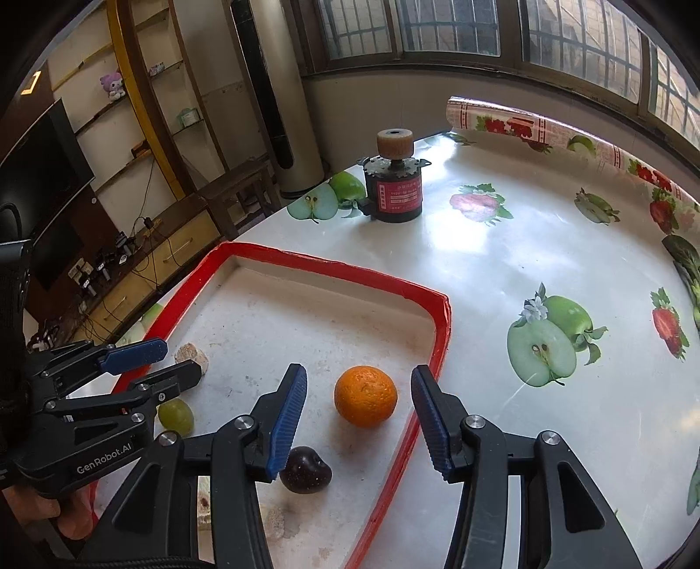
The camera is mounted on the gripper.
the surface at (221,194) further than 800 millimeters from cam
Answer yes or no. Yes.
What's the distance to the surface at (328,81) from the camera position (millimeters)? 1329 millimeters.
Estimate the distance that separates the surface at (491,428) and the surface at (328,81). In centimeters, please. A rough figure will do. 196 centimeters.
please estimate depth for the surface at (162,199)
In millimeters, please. 1448 millimeters.
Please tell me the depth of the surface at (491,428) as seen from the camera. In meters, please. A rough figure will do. 0.07 meters.
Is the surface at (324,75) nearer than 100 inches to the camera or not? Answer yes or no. Yes.
